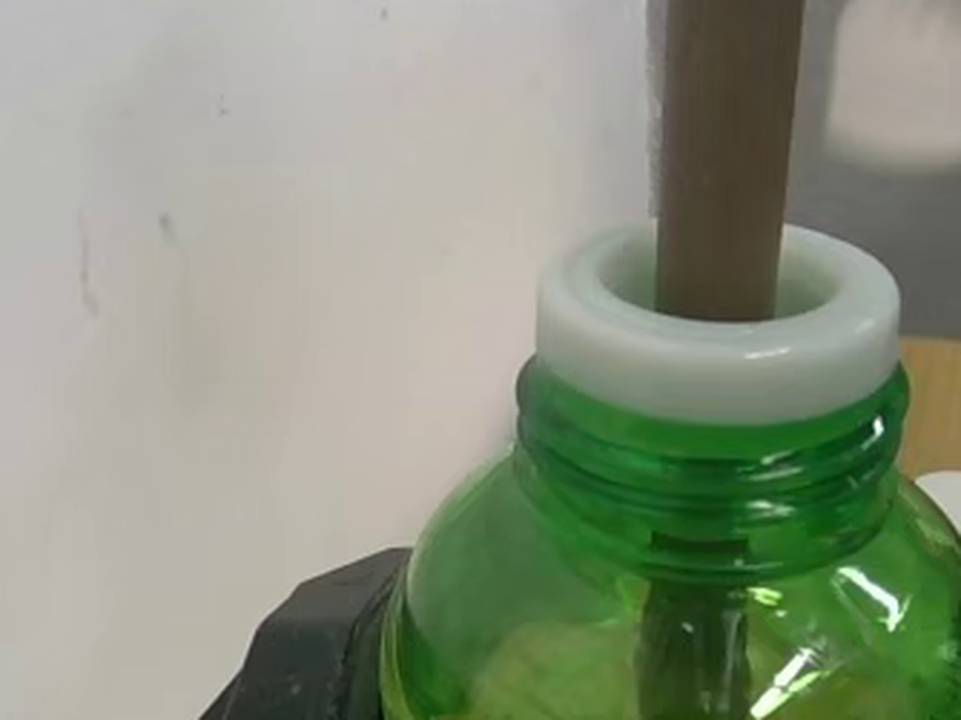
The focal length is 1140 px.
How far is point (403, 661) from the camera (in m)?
0.073
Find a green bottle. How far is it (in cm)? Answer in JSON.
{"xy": [695, 672], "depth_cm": 6.6}
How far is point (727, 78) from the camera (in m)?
0.061
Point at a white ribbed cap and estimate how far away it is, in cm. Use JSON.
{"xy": [810, 362], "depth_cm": 6.2}
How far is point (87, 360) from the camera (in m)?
0.233
